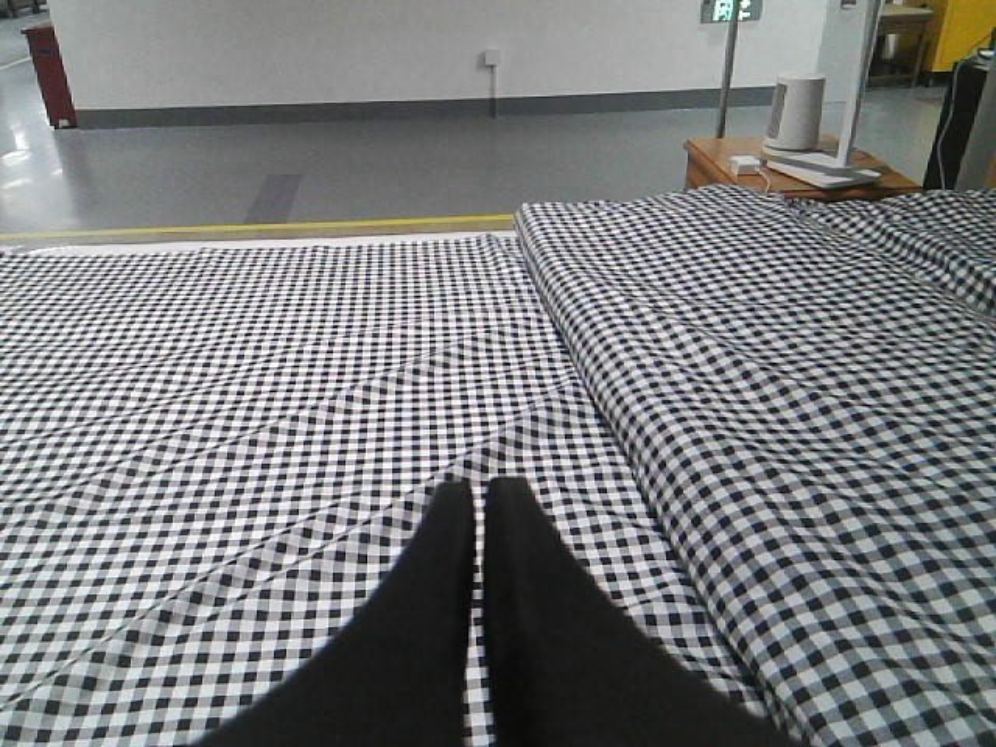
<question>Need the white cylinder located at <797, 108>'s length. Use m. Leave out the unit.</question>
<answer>0.18</answer>
